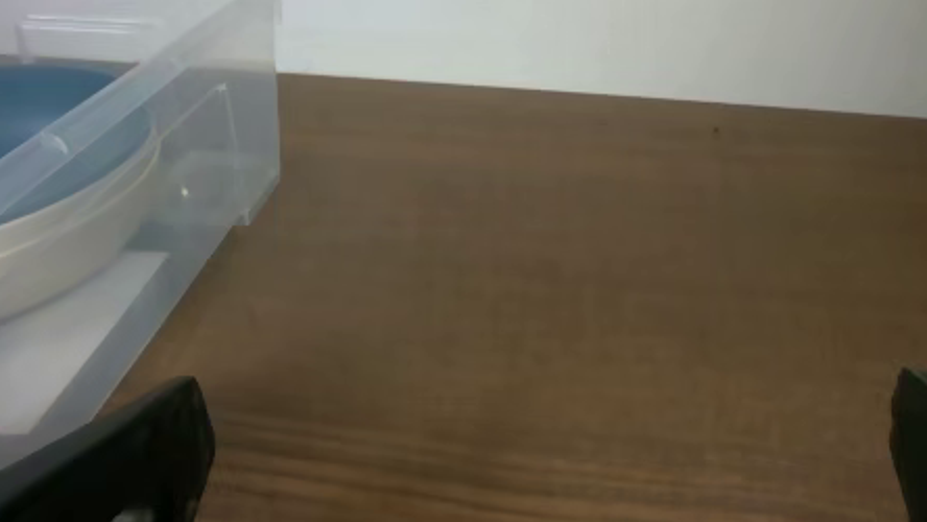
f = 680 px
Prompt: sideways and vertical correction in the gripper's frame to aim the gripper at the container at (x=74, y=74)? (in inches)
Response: 11.3 inches left; 2.0 inches down.

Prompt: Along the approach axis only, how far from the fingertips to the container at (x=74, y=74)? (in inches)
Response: 12.8 inches.

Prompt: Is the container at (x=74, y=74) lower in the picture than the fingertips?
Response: No.

